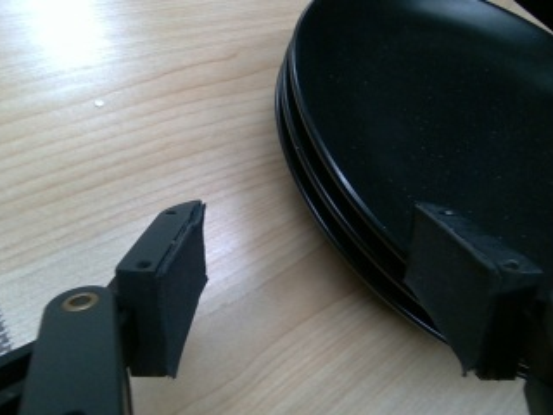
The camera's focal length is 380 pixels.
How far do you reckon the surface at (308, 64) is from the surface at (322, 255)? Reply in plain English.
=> ~3.3in
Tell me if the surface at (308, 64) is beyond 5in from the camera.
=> Yes
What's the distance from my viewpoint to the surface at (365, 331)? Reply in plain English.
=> Its depth is about 5.8in.
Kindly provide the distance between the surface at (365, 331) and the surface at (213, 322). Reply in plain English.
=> 2.3in or so.
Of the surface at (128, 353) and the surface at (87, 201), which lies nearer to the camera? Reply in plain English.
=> Should be the surface at (128, 353).
